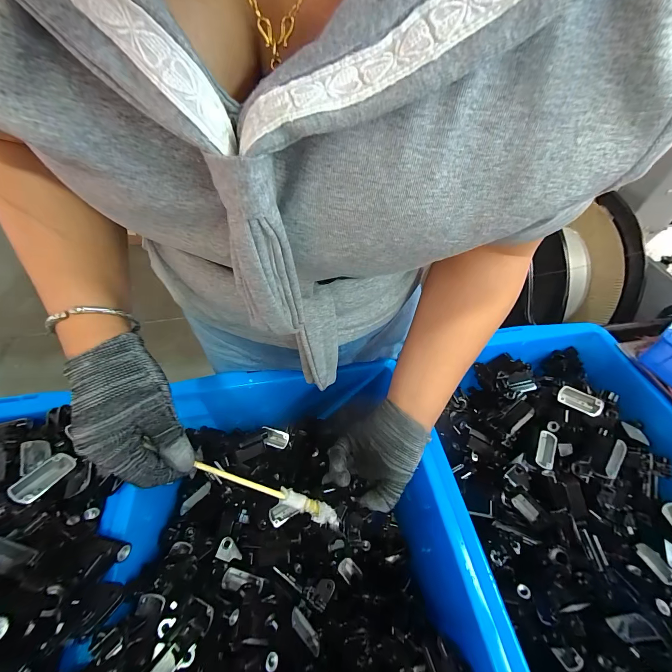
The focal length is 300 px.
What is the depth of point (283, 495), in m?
0.292
